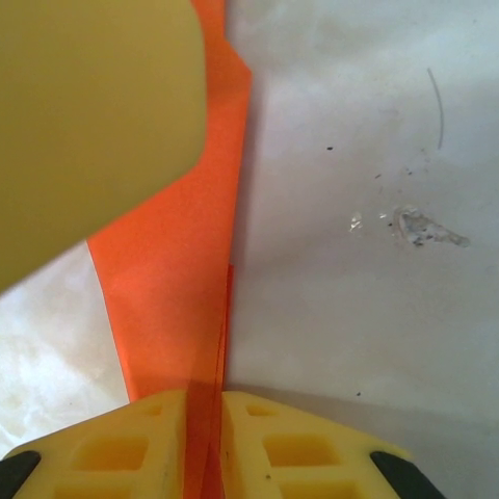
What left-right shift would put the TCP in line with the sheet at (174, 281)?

left: 8 millimeters

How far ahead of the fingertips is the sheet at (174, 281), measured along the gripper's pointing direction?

15 millimeters

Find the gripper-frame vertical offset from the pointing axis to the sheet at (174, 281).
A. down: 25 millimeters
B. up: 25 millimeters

B

